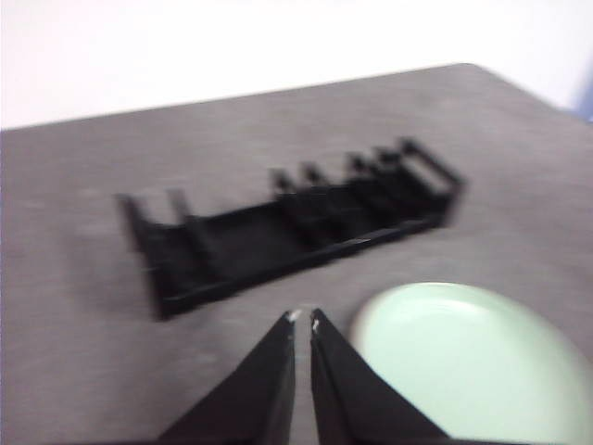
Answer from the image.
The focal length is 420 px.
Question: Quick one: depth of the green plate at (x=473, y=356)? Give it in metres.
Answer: Around 0.425 m.

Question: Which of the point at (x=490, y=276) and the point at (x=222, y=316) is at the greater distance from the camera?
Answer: The point at (x=490, y=276).

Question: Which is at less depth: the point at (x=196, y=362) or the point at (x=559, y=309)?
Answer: The point at (x=196, y=362).

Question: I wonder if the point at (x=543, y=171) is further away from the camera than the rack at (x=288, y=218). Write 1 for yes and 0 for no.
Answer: 1

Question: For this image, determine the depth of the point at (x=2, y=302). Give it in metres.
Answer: Around 0.425 m.

